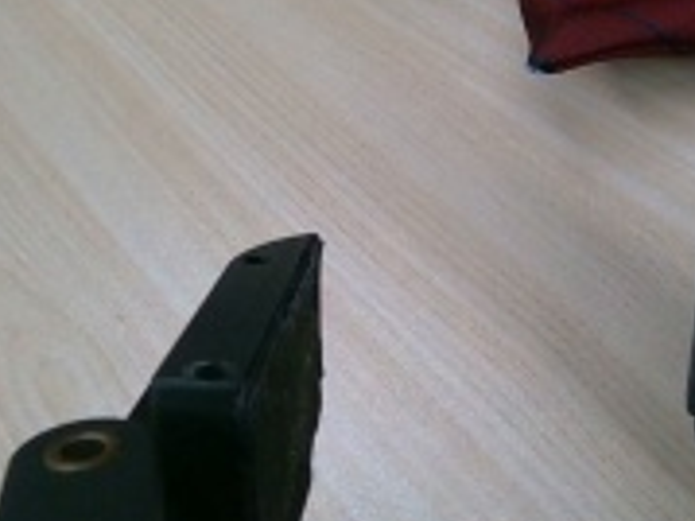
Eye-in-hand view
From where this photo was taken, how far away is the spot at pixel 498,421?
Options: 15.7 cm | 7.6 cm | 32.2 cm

15.7 cm

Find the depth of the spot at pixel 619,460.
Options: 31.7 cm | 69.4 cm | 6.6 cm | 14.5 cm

14.5 cm

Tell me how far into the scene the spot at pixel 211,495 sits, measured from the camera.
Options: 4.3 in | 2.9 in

2.9 in

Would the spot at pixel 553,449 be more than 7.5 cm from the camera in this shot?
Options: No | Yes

Yes

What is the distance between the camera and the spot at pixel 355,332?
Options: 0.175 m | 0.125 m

0.175 m

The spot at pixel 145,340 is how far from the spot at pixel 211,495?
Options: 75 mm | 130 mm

130 mm

